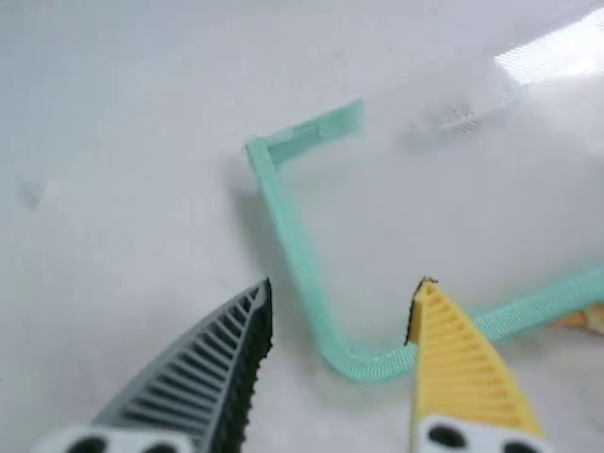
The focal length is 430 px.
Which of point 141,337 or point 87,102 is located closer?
point 141,337

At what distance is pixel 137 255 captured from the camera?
9.13 inches

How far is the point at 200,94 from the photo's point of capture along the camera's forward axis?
28.0 centimetres

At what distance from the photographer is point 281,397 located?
18.8cm

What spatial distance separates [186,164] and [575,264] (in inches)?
8.30

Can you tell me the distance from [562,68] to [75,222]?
29.6 centimetres

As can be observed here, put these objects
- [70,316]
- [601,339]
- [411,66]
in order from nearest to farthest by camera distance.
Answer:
1. [601,339]
2. [70,316]
3. [411,66]

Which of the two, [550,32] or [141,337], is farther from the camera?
[550,32]

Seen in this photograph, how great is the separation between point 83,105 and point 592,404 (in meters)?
0.329

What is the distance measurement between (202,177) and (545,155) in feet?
0.615

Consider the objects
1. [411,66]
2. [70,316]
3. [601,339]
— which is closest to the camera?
[601,339]

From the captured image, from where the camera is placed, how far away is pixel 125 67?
0.991 feet

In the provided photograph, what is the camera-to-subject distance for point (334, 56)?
0.279 metres

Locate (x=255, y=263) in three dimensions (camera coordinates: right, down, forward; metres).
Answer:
(-0.024, 0.019, 0.220)

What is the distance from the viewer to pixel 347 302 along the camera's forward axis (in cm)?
20.3

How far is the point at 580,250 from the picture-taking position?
7.84 inches

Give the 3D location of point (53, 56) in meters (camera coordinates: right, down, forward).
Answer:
(-0.185, -0.127, 0.318)

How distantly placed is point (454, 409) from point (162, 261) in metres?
0.179

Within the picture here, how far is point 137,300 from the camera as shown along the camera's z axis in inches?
8.64

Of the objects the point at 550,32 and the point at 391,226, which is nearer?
the point at 391,226

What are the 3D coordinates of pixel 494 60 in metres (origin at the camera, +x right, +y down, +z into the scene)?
(0.116, -0.100, 0.258)

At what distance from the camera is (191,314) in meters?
0.212

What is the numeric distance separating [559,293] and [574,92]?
0.437 ft
